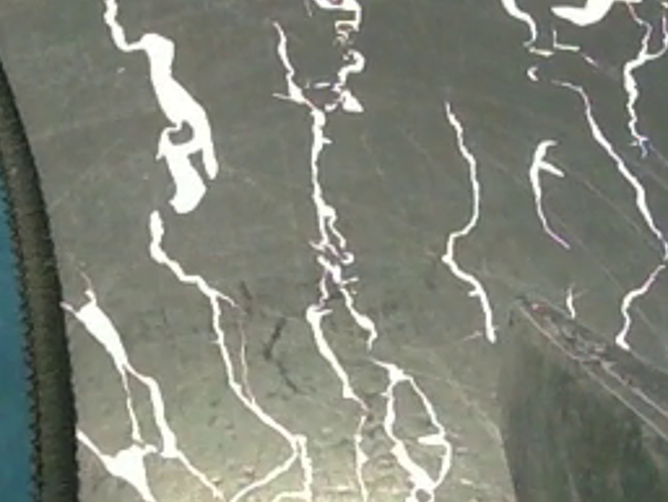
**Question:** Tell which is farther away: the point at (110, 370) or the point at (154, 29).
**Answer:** The point at (154, 29).

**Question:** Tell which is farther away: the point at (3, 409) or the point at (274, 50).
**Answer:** The point at (274, 50).

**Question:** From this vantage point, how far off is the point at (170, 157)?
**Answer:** 24.4 centimeters.

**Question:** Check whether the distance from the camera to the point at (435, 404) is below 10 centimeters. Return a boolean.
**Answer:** False

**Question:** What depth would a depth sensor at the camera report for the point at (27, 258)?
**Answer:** 22.9 centimeters.

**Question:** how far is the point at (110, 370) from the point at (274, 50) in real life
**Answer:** 9.2 centimeters.

